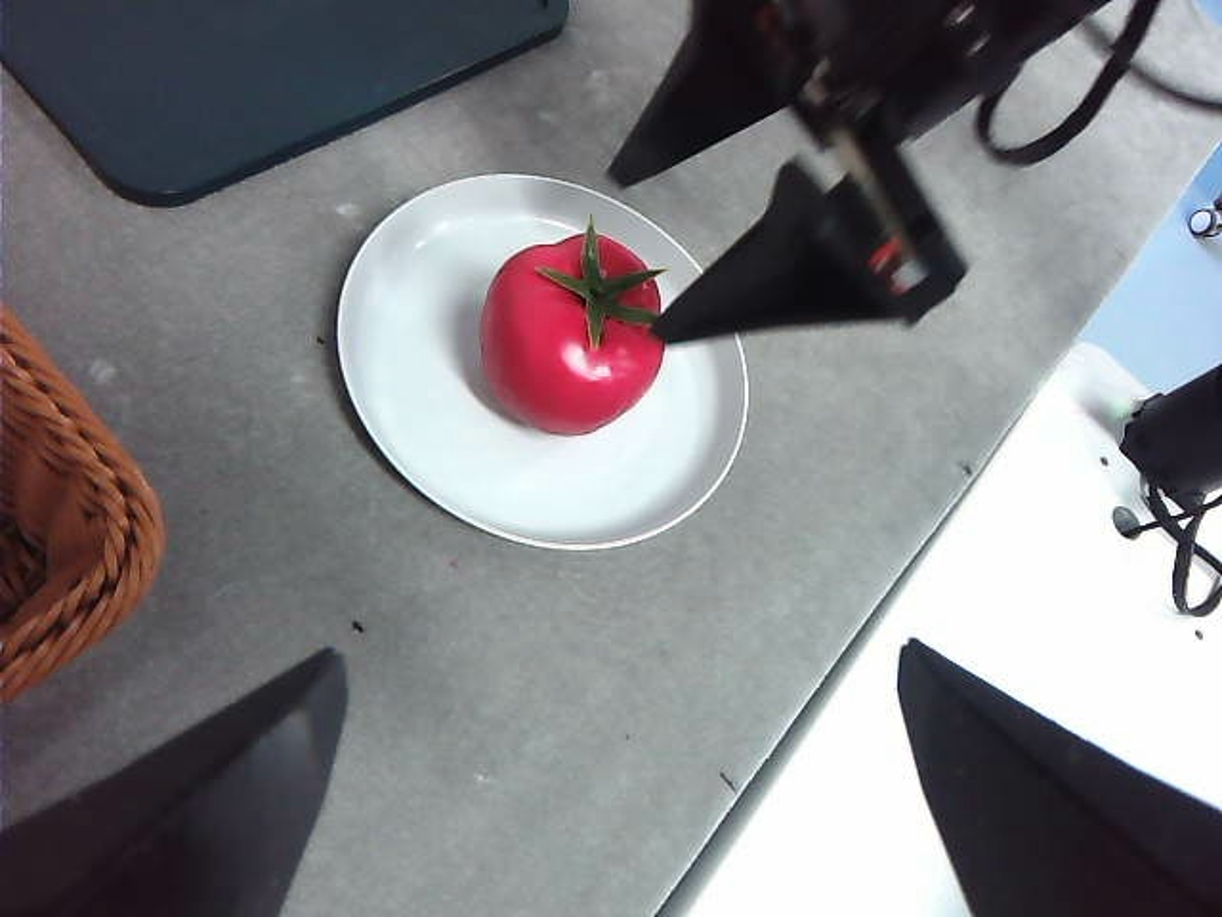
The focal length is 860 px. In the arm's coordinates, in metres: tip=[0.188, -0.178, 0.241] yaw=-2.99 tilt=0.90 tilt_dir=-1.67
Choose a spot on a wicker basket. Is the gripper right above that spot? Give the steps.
Wicker basket: at (83, 533)
Spot straight below the gripper: (447, 832)
Gap right in the picture: about -0.121 m
Gap up in the picture: about 0.072 m
Picture right, in the arm's axes = (cos(yaw), sin(yaw)) = (cos(-2.99), sin(-2.99)) = (-0.989, -0.151)
Picture up, in the arm's axes = (-sin(yaw), cos(yaw)) = (0.151, -0.989)
Move = gap right * picture right + gap up * picture up = -0.121 * (-0.989, -0.151) + 0.072 * (0.151, -0.989) = (0.131, -0.053) m
Target = tip + move = (0.188, -0.178) + (0.131, -0.053) = (0.319, -0.231) m
Distance to move = sqrt(0.131^2 + (-0.053)^2) = 0.141 m
Lined up (within 0.02 m)? 0.141 >= 0.02, so no
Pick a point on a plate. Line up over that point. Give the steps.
Plate: at (613, 486)
Spot straight below the gripper: (447, 832)
Gap right in the picture: about 0.057 m
Gap up in the picture: about 0.141 m
Picture right, in the arm's axes = (cos(yaw), sin(yaw)) = (cos(-2.99), sin(-2.99)) = (-0.989, -0.151)
Picture up, in the arm's axes = (-sin(yaw), cos(yaw)) = (0.151, -0.989)
Move = gap right * picture right + gap up * picture up = 0.057 * (-0.989, -0.151) + 0.141 * (0.151, -0.989) = (-0.035, -0.148) m
Target = tip + move = (0.188, -0.178) + (-0.035, -0.148) = (0.153, -0.326) m
Distance to move = sqrt((-0.035)^2 + (-0.148)^2) = 0.152 m
Already lined up (within 0.02 m)? 0.152 >= 0.02, so no
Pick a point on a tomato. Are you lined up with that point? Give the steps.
Tomato: at (569, 348)
Spot straight below the gripper: (447, 832)
Gap right in the picture: about 0.023 m
Gap up in the picture: about 0.169 m
Picture right, in the arm's axes = (cos(yaw), sin(yaw)) = (cos(-2.99), sin(-2.99)) = (-0.989, -0.151)
Picture up, in the arm's axes = (-sin(yaw), cos(yaw)) = (0.151, -0.989)
Move = gap right * picture right + gap up * picture up = 0.023 * (-0.989, -0.151) + 0.169 * (0.151, -0.989) = (0.003, -0.171) m
Target = tip + move = (0.188, -0.178) + (0.003, -0.171) = (0.191, -0.349) m
Distance to move = sqrt(0.003^2 + (-0.171)^2) = 0.171 m
Lined up (within 0.02 m)? 0.171 >= 0.02, so no
